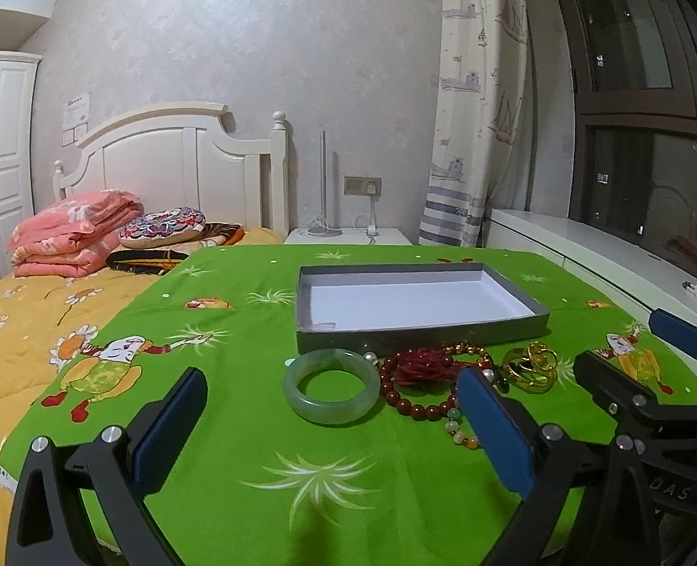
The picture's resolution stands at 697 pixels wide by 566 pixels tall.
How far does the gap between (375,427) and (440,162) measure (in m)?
1.103

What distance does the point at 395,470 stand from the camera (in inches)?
6.69

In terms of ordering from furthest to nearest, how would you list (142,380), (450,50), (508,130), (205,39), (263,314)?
(205,39) → (450,50) → (508,130) → (263,314) → (142,380)

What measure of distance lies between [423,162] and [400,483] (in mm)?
1431

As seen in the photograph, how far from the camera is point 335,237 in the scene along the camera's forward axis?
50.47 inches

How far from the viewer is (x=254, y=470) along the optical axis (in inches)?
6.47

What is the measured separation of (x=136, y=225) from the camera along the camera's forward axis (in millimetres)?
934

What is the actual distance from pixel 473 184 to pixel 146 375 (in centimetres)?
98.0

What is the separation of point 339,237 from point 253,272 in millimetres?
823

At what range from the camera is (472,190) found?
2.981 feet

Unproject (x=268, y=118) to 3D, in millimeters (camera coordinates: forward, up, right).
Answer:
(1237, 772, -368)

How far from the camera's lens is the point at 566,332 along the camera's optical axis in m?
0.319

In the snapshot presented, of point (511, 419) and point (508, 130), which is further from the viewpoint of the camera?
point (508, 130)

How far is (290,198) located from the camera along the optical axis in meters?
1.390

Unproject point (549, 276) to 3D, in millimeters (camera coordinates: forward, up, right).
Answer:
(509, 14, 401)

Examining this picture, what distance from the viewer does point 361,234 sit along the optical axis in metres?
1.320

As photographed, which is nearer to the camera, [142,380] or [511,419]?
[511,419]

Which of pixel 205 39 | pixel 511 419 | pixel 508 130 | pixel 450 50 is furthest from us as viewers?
pixel 205 39

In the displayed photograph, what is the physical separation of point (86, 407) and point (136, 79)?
5.793ft

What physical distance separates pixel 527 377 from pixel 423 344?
0.114 metres

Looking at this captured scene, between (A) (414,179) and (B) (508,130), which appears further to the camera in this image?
(A) (414,179)

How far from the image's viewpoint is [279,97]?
1200mm

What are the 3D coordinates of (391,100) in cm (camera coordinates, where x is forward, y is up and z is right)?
(123.4, 85.9, 21.1)
